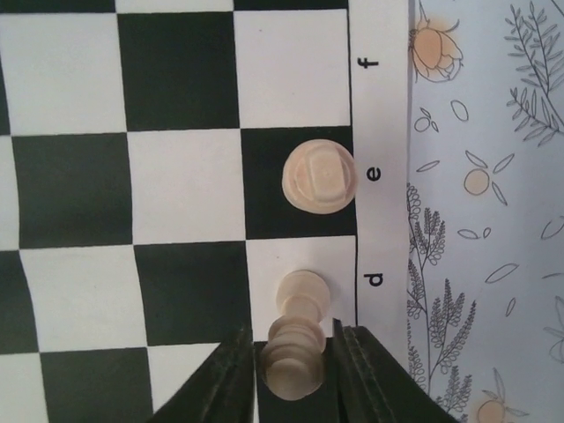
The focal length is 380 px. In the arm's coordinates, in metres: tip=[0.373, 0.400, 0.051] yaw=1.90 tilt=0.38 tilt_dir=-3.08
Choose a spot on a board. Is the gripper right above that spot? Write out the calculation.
Board: pixel (120, 114)
Spot straight below the gripper: (301, 349)
Gap right in the image ≈ -0.055 m
Gap up in the image ≈ 0.065 m
Image right, in the arm's axes = (cos(yaw), sin(yaw)) = (cos(1.90), sin(1.90)) = (-0.323, 0.946)
Image up, in the arm's axes = (-sin(yaw), cos(yaw)) = (-0.946, -0.323)
Move = gap right · image right + gap up · image up = -0.055 · (-0.323, 0.946) + 0.065 · (-0.946, -0.323) = (-0.044, -0.073) m
Target = tip + move = (0.373, 0.400) + (-0.044, -0.073) = (0.329, 0.327) m
Distance to move = √((-0.044)² + (-0.073)²) = 0.085 m
Lined up (within 0.02 m)? 0.085 ≥ 0.02, so no
